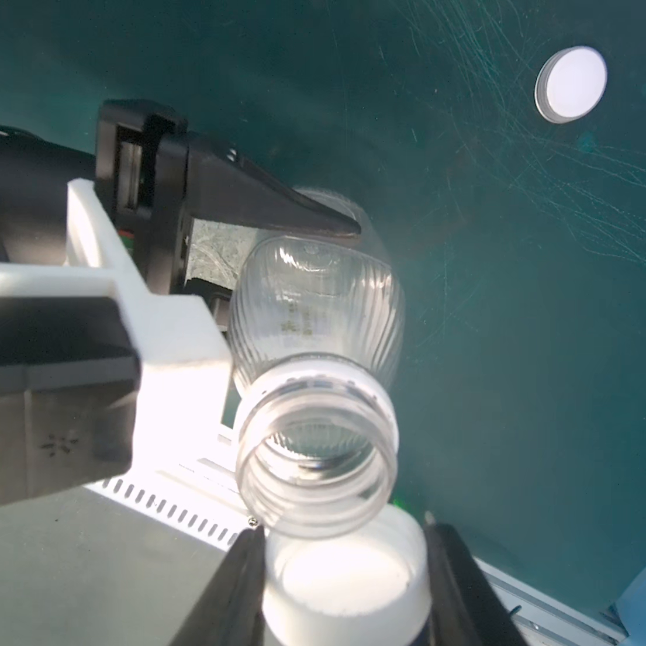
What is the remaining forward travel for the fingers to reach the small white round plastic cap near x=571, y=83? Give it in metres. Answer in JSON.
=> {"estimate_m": 0.234}
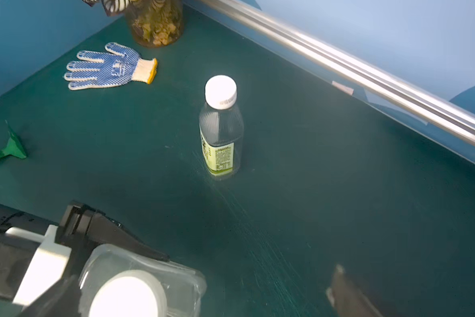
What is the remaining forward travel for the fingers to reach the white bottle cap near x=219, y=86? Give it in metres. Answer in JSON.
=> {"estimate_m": 0.276}
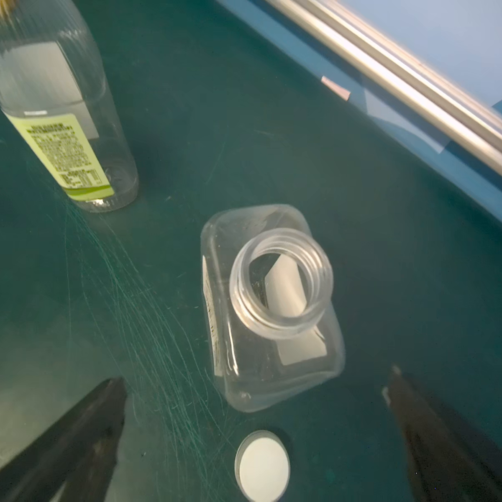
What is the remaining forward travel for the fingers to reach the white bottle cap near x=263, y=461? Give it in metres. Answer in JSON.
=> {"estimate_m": 0.055}
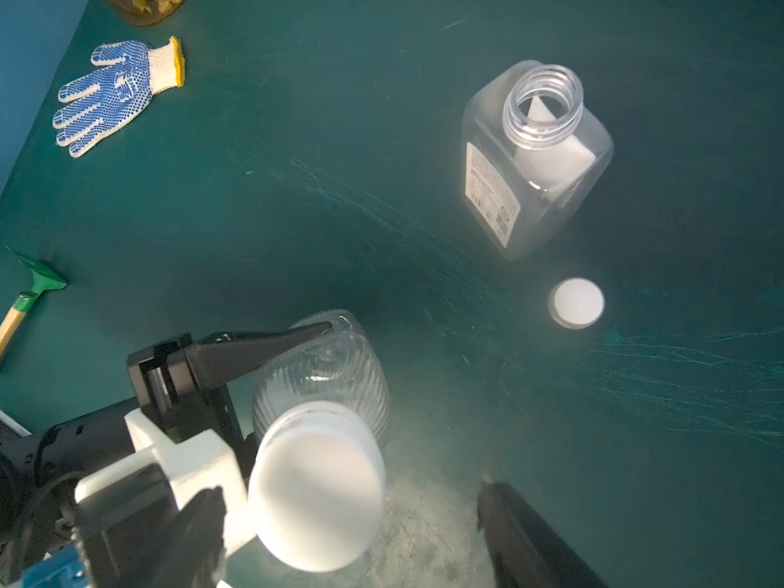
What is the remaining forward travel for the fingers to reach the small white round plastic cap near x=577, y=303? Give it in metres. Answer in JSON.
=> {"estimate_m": 0.225}
